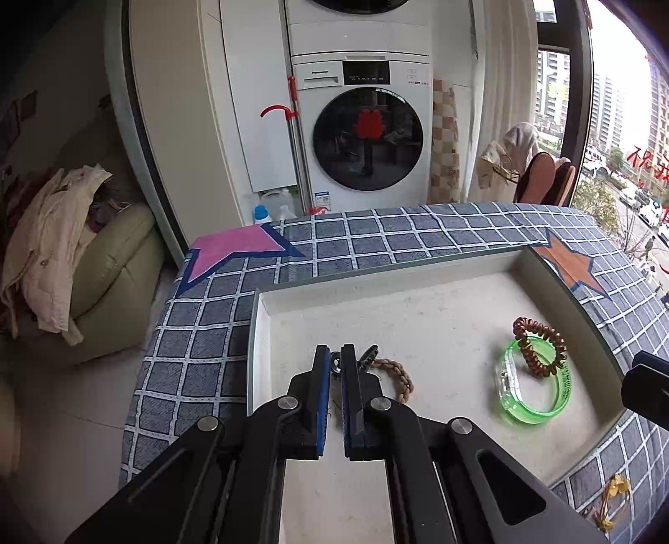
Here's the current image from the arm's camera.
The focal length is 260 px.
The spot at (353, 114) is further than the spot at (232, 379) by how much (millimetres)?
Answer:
703 mm
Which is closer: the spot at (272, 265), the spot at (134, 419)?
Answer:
the spot at (134, 419)
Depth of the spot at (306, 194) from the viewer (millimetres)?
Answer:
1130 mm
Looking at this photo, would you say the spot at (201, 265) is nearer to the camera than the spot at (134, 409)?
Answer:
no
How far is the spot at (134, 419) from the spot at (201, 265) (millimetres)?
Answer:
208 mm
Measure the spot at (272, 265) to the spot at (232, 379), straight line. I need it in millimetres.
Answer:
141 mm
